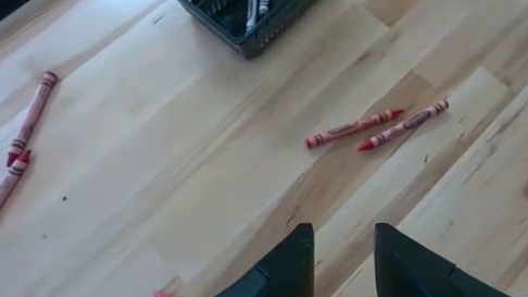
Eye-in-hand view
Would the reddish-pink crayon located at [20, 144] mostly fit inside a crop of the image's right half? no
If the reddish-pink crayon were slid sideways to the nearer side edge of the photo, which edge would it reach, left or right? left
